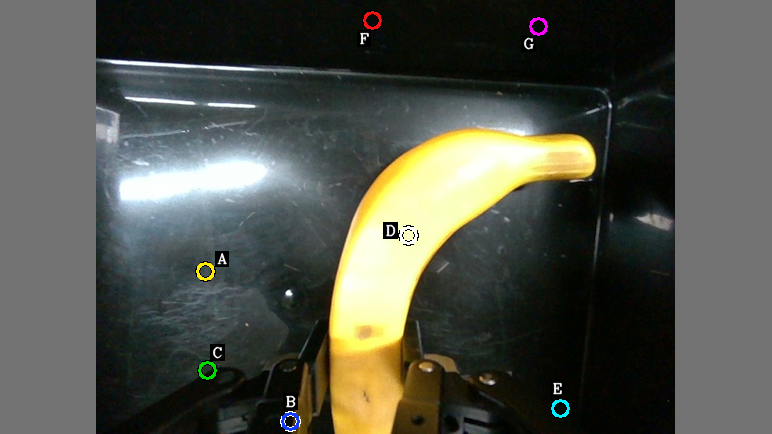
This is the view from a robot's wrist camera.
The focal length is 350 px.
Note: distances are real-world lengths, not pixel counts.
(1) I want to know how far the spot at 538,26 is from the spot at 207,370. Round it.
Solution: 0.21 metres
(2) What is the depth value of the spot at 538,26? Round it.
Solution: 0.12 metres
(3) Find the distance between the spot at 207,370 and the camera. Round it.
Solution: 0.17 metres
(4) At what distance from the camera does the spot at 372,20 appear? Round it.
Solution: 0.12 metres
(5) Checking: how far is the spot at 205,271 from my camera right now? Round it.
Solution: 0.17 metres
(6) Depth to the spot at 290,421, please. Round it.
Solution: 0.08 metres
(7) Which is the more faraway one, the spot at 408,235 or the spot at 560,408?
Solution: the spot at 560,408
